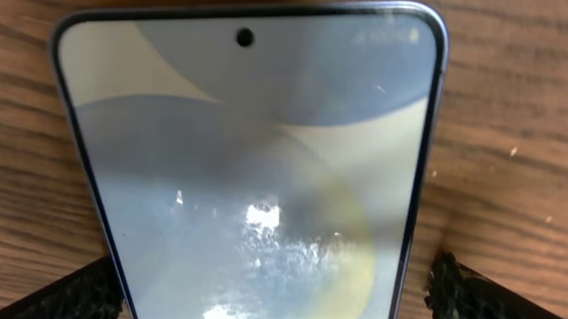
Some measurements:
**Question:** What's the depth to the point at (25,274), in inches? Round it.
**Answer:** 4 inches

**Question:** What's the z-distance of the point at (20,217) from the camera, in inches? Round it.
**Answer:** 3 inches

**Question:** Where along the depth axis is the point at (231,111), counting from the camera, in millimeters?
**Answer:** 70 millimeters

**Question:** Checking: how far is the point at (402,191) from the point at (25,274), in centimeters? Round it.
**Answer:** 11 centimeters

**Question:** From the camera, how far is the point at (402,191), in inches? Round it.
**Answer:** 3 inches

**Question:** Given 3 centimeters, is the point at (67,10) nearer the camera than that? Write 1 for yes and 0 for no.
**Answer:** 0

